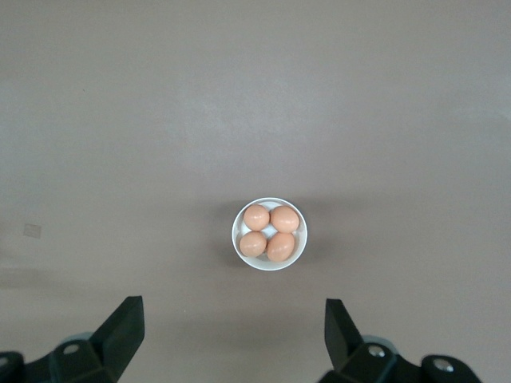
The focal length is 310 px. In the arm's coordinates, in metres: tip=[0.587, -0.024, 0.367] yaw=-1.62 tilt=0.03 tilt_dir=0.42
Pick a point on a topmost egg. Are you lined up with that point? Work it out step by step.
Topmost egg: pixel (256, 217)
Going straight down, the gripper lands at: (251, 212)
Error right in the picture ≈ 0.008 m
Error up in the picture ≈ -0.008 m
Picture right, in the arm's axes = (cos(yaw), sin(yaw)) = (cos(-1.62), sin(-1.62)) = (-0.049, -0.999)
Picture up, in the arm's axes = (-sin(yaw), cos(yaw)) = (0.999, -0.049)
Move = error right · picture right + error up · picture up = 0.008 · (-0.049, -0.999) + (-0.008) · (0.999, -0.049) = (-0.008, -0.008) m
New position = tip + move = (0.587, -0.024) + (-0.008, -0.008) = (0.579, -0.032) m
Length of the move = √((-0.008)² + (-0.008)²) = 0.011 m
Lined up (within 0.02 m)? 0.011 < 0.02, so yes
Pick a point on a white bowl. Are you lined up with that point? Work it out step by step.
White bowl: pixel (259, 262)
Going straight down, the gripper lands at: (251, 212)
Error right in the picture ≈ 0.012 m
Error up in the picture ≈ -0.088 m
Picture right, in the arm's axes = (cos(yaw), sin(yaw)) = (cos(-1.62), sin(-1.62)) = (-0.049, -0.999)
Picture up, in the arm's axes = (-sin(yaw), cos(yaw)) = (0.999, -0.049)
Move = error right · picture right + error up · picture up = 0.012 · (-0.049, -0.999) + (-0.088) · (0.999, -0.049) = (-0.088, -0.008) m
New position = tip + move = (0.587, -0.024) + (-0.088, -0.008) = (0.499, -0.032) m
Length of the move = √((-0.088)² + (-0.008)²) = 0.088 m
Lined up (within 0.02 m)? 0.088 ≥ 0.02, so no
